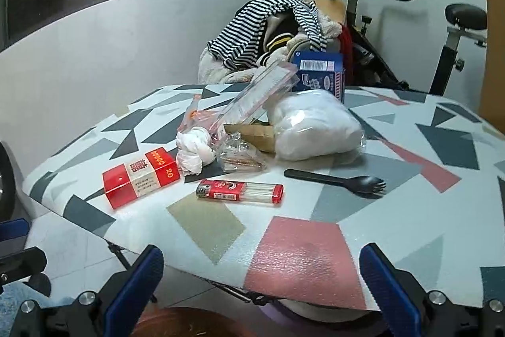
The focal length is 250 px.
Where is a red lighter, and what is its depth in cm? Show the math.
Position in the image: (240, 191)
Opposite edges: (196, 188), (283, 195)
Apparent size = sqrt((283 - 196)^2 + (195 - 188)^2) = 87 px
Real size ≈ 8.5 cm
Distance from the camera = focal length * real size / apparent size = 250 * 8.5 / 87 = 24.4 cm
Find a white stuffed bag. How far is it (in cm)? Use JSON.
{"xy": [317, 127], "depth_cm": 24.3}
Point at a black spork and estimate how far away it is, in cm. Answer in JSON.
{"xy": [335, 180], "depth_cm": 23.4}
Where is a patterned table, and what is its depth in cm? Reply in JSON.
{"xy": [460, 202], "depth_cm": 18.4}
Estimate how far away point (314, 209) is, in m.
0.208
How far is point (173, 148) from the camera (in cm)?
34.4
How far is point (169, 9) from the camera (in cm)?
94.0
